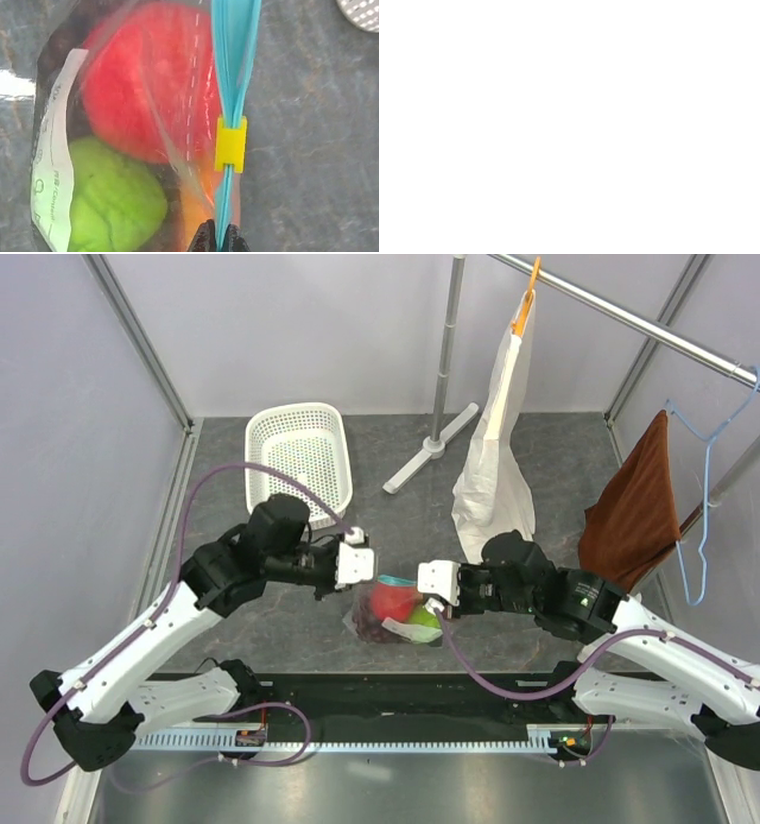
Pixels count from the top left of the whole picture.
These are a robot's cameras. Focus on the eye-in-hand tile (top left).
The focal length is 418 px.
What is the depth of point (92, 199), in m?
0.19
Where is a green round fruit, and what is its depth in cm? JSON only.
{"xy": [109, 213], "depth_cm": 19.4}
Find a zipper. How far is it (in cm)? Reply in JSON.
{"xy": [238, 18], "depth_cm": 10.4}
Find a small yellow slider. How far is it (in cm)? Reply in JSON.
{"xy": [230, 145], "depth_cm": 10.8}
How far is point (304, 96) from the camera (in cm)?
43.7
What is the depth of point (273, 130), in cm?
41.9
